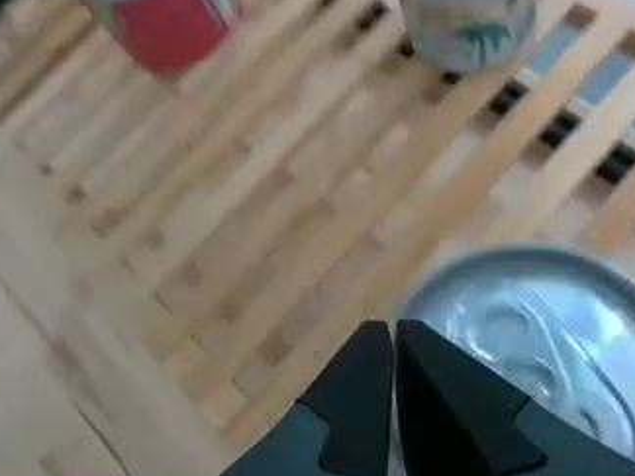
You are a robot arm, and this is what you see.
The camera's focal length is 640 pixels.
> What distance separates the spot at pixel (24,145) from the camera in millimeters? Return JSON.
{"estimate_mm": 340}
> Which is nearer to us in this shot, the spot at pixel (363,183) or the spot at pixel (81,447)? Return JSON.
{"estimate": "spot at pixel (363,183)"}
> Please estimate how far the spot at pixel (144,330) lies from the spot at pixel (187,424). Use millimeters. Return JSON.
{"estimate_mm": 180}
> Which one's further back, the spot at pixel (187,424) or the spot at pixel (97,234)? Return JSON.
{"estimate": "spot at pixel (187,424)"}
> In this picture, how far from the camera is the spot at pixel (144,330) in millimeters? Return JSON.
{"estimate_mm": 276}
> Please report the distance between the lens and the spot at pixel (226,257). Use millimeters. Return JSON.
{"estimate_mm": 277}
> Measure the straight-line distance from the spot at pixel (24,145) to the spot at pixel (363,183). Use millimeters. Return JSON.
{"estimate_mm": 187}
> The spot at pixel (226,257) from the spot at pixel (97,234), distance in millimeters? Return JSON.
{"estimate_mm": 71}
